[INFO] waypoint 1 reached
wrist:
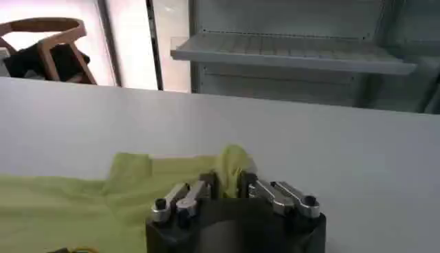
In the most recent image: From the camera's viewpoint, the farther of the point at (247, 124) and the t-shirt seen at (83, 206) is the point at (247, 124).
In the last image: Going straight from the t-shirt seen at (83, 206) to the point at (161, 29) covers 1495 mm.
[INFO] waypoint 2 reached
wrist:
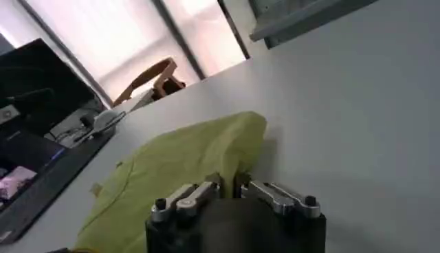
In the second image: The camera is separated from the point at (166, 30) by 1830 mm.
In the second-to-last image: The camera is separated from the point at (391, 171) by 241 mm.
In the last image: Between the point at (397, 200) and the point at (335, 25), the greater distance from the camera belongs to the point at (335, 25).
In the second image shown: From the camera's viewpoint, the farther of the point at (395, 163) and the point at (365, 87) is the point at (365, 87).
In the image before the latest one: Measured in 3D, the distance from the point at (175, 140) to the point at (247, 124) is 101 mm.
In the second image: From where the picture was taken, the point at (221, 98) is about 458 mm away.
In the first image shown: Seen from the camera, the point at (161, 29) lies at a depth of 1479 mm.
